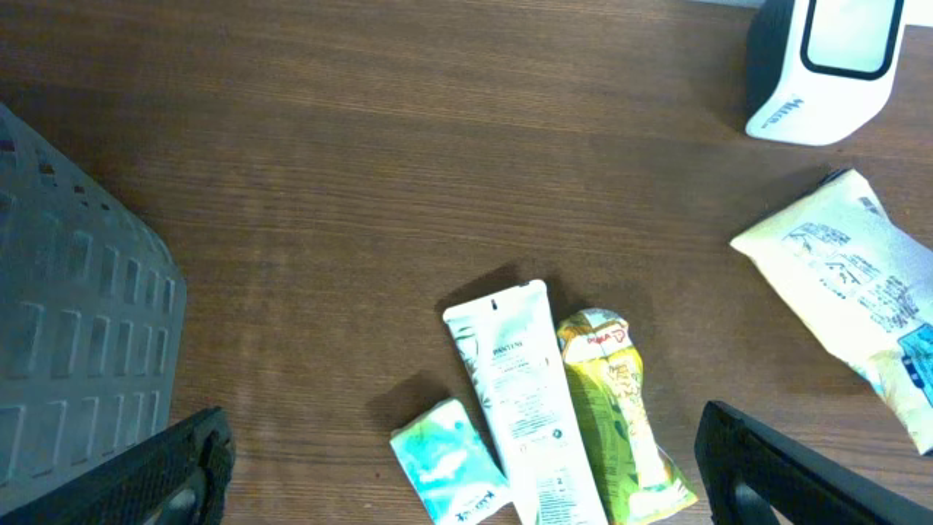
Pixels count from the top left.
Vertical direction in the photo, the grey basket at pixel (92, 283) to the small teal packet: down.
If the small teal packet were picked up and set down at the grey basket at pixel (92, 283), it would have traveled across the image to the left.
